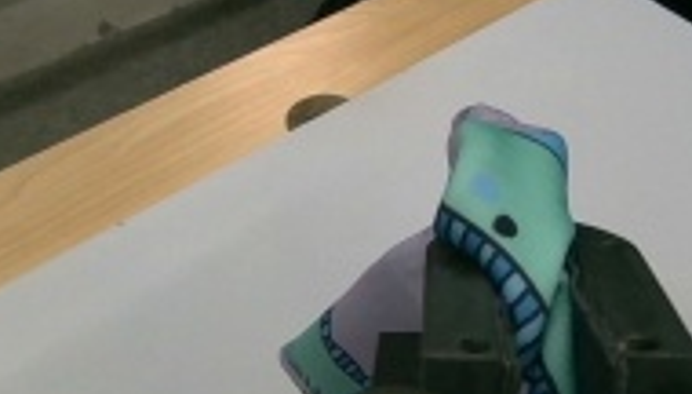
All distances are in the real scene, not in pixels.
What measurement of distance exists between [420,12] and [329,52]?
0.082 m

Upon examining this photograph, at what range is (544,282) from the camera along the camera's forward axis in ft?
0.308

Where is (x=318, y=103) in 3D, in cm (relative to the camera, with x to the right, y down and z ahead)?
(-1.6, -6.0, 52.3)

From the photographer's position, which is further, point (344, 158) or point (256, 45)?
point (256, 45)

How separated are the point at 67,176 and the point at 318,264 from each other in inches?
6.69

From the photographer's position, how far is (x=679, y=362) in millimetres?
74

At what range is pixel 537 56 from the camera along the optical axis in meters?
0.522

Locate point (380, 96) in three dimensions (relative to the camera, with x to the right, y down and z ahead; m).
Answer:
(0.023, -0.062, 0.496)

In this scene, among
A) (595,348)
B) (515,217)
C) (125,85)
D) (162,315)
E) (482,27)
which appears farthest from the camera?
(125,85)

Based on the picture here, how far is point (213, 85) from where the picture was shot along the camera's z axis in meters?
0.536

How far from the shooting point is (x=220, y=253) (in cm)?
41.4

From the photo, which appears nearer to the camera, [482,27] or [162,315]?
[162,315]

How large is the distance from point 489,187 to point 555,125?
1.267ft

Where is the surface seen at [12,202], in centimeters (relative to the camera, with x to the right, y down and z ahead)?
(-18.5, 0.4, 46.8)

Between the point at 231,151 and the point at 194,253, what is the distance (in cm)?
9.8

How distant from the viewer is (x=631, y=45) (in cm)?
53.0

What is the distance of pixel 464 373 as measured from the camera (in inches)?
3.05

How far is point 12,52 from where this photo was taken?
1.509 meters

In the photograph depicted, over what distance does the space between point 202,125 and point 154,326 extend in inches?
6.42

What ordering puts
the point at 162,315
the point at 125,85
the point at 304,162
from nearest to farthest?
the point at 162,315, the point at 304,162, the point at 125,85

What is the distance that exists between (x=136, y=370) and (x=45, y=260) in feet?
0.344

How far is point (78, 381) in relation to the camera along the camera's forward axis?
1.202 feet
